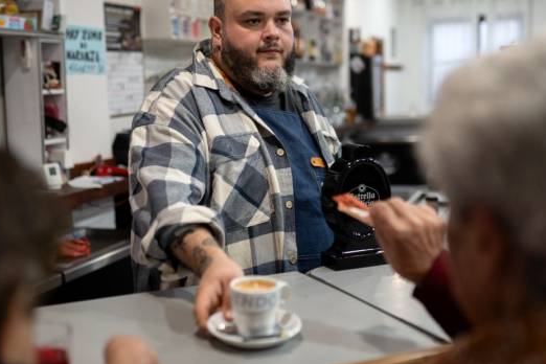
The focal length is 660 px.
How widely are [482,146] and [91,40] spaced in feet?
11.4

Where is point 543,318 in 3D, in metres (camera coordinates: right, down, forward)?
(0.31, 0.16, 0.77)

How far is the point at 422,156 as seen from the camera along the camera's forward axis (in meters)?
0.85

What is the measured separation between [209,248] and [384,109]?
365 inches

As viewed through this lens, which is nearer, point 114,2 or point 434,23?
point 114,2

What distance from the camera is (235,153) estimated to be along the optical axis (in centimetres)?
205

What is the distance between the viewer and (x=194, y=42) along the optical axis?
4.69 metres

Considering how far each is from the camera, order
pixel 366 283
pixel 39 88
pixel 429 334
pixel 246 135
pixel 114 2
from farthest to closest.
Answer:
pixel 114 2, pixel 39 88, pixel 246 135, pixel 366 283, pixel 429 334

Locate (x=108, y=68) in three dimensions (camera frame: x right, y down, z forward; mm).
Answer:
(-1049, -722, 4159)

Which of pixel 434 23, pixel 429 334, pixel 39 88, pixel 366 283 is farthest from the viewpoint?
pixel 434 23

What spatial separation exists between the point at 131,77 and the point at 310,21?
295 cm

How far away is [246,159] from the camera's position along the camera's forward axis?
2.06 metres

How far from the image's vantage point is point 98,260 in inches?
130

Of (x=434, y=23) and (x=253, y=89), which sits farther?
(x=434, y=23)

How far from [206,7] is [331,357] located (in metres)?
3.87

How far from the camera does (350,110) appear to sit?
24.9ft

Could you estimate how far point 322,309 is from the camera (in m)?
1.50

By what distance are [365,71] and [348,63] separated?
10.1 inches

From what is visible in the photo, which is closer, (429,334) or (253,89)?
(429,334)

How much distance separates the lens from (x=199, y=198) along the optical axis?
1863 millimetres

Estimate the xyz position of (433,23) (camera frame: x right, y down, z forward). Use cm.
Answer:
(292, -289, 1194)

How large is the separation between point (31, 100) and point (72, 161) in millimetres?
483

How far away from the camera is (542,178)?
0.72 metres
